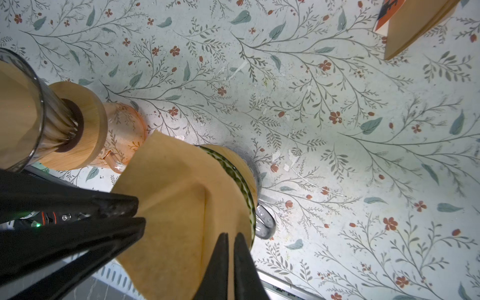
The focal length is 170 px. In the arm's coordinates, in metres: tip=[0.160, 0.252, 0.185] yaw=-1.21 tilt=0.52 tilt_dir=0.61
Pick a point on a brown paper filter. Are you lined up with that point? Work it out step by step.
Brown paper filter: pixel (167, 254)
Spot straight below the gripper: (245, 184)
Gap right in the picture ≈ -0.042 m
Gap up in the picture ≈ -0.014 m
Picture right, in the arm's axes = (cos(yaw), sin(yaw)) = (cos(-1.21), sin(-1.21)) = (0.353, -0.936)
Picture up, in the arm's axes = (-sin(yaw), cos(yaw)) = (0.936, 0.353)
Move = gap right × picture right + gap up × picture up = -0.042 × (0.353, -0.936) + (-0.014) × (0.936, 0.353) = (-0.028, 0.034) m
Target = tip + move = (0.160, 0.252) + (-0.028, 0.034) = (0.132, 0.286) m
Distance to move = √((-0.028)² + 0.034²) = 0.044 m
Lined up (within 0.02 m)? 0.044 ≥ 0.02, so no
